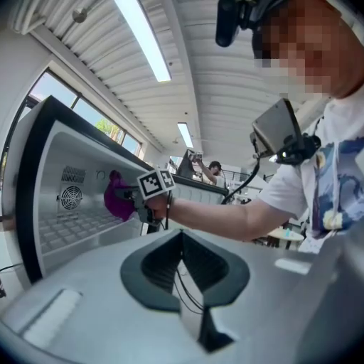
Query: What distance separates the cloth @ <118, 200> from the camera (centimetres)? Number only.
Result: 30.3
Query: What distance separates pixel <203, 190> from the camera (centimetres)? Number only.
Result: 48.4
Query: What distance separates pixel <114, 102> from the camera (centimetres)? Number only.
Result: 179.2
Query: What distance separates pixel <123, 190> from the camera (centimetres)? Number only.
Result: 29.6
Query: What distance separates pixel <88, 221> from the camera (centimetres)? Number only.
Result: 23.9
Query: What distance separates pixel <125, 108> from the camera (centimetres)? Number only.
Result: 213.5
